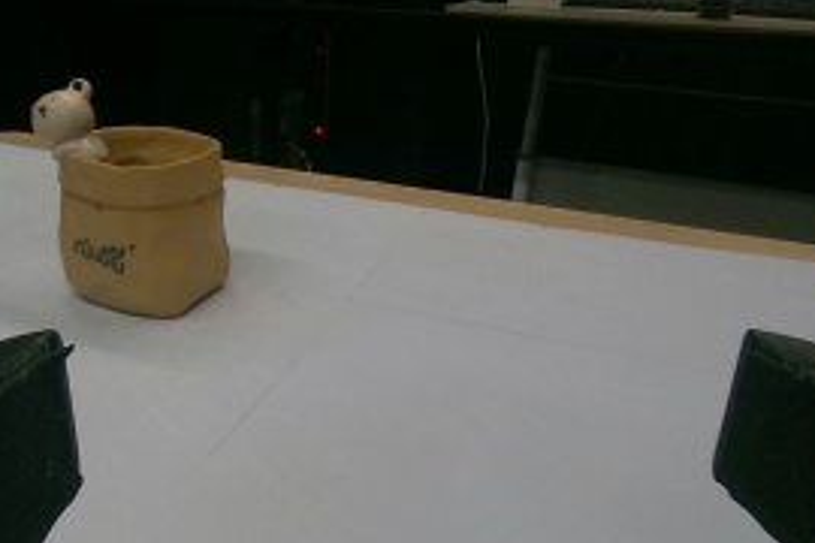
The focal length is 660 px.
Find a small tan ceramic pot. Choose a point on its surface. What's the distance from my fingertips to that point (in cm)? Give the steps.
Where the fingertips would meet: at (391, 372), depth ≈ 11.2 cm
Small tan ceramic pot: at (143, 221), depth ≈ 29.6 cm
Ahead = object depth − fingertip depth = 29.6 − 11.2 = 18.4 cm
Right of the fingertips ≈ -9.7 cm
Down from the fingertips ≈ -5.7 cm
Total distance = √(ahead² + right² + down²) = √(18.4² + (-9.7)² + (-5.7)²) = 21.6 cm
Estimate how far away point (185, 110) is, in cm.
155.4
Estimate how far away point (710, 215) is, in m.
1.579
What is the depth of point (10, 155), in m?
0.570
